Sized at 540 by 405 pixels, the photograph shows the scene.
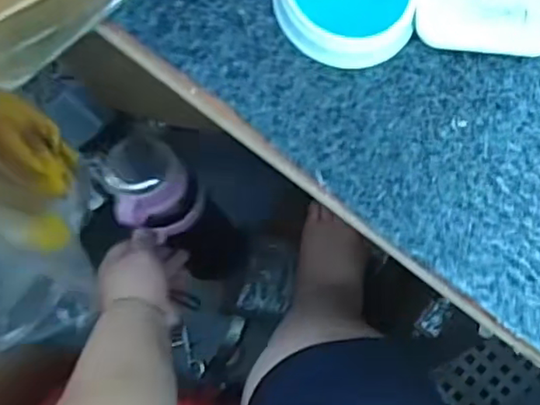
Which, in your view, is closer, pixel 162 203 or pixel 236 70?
pixel 236 70

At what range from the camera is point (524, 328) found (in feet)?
0.798

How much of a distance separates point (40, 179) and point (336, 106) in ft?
1.473

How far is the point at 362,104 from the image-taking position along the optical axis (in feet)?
0.884

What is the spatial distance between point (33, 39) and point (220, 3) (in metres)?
0.074

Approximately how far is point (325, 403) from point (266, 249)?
1.405 ft

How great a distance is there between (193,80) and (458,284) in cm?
14.3

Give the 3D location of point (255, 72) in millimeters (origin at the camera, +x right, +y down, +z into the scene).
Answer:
(-4, -55, 273)

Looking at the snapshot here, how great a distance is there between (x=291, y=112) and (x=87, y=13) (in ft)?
0.283

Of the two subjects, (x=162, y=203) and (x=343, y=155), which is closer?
(x=343, y=155)

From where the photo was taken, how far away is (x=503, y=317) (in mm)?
244

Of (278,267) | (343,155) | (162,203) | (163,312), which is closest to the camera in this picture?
(343,155)

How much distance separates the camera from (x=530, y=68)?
0.272m

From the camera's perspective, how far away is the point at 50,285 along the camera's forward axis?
25.72 inches

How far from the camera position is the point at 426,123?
0.876ft

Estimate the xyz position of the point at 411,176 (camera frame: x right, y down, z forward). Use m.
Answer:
(0.063, -0.011, 0.262)

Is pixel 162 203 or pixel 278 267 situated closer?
pixel 162 203

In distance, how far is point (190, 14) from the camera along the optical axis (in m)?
0.278

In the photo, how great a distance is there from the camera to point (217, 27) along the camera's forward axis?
10.90 inches

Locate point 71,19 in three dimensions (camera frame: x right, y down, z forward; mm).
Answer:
(-72, -69, 261)

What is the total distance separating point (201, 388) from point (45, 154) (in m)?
0.406

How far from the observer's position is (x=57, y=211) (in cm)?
66.4

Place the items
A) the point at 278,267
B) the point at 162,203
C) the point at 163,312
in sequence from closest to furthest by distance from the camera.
the point at 163,312, the point at 162,203, the point at 278,267
